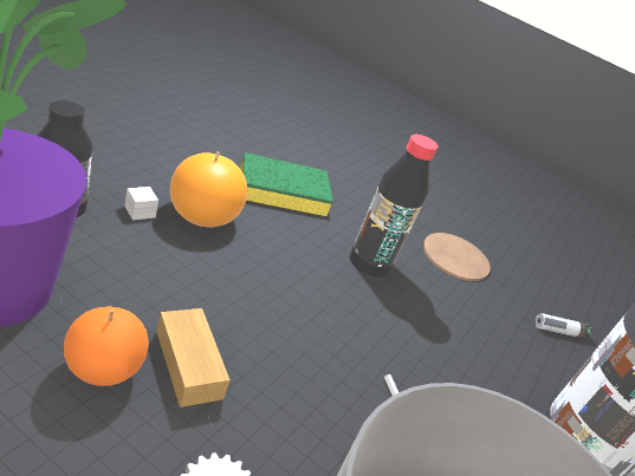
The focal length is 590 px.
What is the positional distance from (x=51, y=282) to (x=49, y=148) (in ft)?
0.359

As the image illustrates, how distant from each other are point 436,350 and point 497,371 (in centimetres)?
6.8

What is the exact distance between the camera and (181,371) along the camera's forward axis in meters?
0.465

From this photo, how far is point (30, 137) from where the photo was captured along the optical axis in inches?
19.34

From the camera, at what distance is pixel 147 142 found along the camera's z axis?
2.512 ft

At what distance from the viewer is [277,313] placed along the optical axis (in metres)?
0.585

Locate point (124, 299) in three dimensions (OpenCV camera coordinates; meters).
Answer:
(-0.174, 0.056, 0.541)

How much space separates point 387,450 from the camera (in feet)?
1.429

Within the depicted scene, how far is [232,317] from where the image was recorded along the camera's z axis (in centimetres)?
56.3

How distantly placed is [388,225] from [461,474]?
27.1 cm

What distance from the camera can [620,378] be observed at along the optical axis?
45.3cm

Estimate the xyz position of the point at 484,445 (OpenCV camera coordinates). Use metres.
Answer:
(0.126, 0.157, 0.441)

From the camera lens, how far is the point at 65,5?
1.357ft

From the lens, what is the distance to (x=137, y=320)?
1.514ft

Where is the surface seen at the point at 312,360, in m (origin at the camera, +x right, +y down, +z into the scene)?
(-0.004, 0.114, 0.548)

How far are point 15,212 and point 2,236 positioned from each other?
1.9cm
